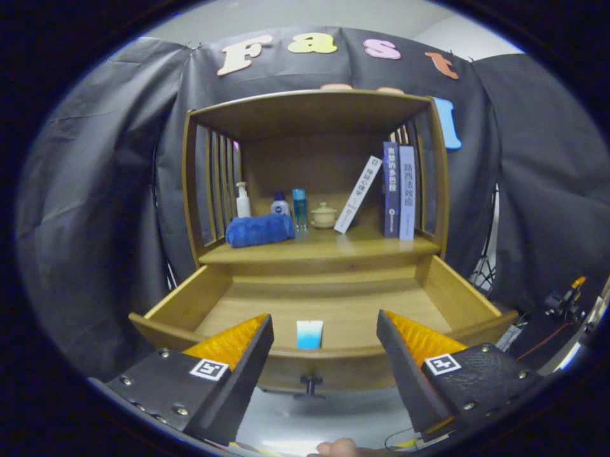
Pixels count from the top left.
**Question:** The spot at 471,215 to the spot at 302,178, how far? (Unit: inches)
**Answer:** 30.2

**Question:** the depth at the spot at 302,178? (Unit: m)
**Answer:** 0.710

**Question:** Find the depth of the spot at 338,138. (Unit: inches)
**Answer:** 26.2

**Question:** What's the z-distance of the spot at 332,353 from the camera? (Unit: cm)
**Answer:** 16.0

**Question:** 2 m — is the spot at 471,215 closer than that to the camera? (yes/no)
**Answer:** Yes

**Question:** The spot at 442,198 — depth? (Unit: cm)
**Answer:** 35.4

